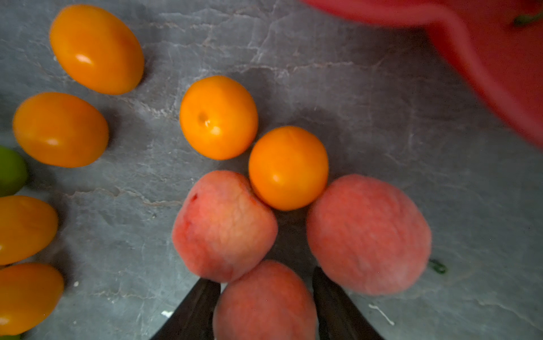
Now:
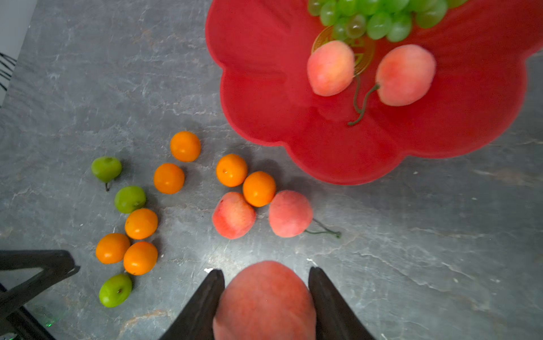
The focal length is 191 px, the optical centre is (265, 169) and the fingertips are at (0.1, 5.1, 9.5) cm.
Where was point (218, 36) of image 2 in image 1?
out of view
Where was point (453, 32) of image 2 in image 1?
out of view
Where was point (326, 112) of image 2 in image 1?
out of view
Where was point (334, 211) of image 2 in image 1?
[437, 217]
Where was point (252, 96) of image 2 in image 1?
out of view
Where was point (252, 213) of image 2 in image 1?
[270, 224]
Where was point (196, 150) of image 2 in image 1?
[130, 68]
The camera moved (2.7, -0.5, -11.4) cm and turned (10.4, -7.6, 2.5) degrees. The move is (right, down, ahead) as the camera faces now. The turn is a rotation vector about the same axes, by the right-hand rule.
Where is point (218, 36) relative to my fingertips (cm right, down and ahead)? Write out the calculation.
In image 1: out of view, so can't triangulate
Depth ≈ 18.5 cm
Right of the camera ≈ -4.5 cm
Down from the camera ≈ -12.0 cm
From the fingertips = (right, down, depth) − fingertips = (-4.5, -12.0, 18.5) − (0.1, 5.1, 9.5) = (-4.6, -17.1, 9.0) cm
Would closing now pinch that exact spot? no
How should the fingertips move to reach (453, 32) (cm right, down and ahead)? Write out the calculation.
In image 1: out of view, so can't triangulate
Depth ≈ 15.8 cm
Right of the camera ≈ 15.7 cm
Down from the camera ≈ -10.6 cm
From the fingertips = (right, down, depth) − fingertips = (15.7, -10.6, 15.8) − (0.1, 5.1, 9.5) = (15.6, -15.7, 6.3) cm
Would closing now pinch that exact spot? no
